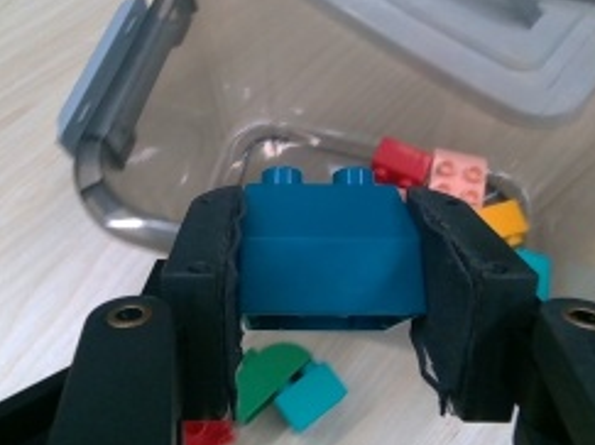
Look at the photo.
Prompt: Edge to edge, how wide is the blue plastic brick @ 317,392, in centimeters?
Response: 1.8

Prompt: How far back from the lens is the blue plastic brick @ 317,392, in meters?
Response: 0.256

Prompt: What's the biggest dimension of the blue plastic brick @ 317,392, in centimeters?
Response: 3.1

